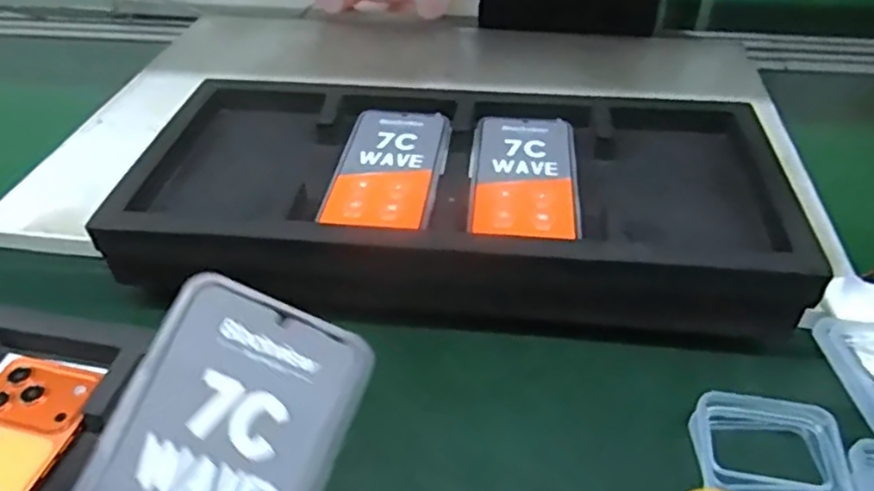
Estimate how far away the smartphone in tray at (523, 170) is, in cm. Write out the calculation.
Endpoints: (523, 118), (523, 237)
True span ≈ 9.1 cm
Apparent span = 237 - 118 = 119 px
Focal length ≈ 680 px
Depth = focal length · true span / apparent span = 680 · 9.1 / 119 = 52.0 cm
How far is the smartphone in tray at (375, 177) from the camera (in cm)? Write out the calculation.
Endpoints: (316, 221), (448, 119)
True span ≈ 13.0 cm
Apparent span = √((448 - 316)² + (221 - 119)²) = 167 px
Depth = focal length · true span / apparent span = 680 · 13.0 / 167 = 52.9 cm
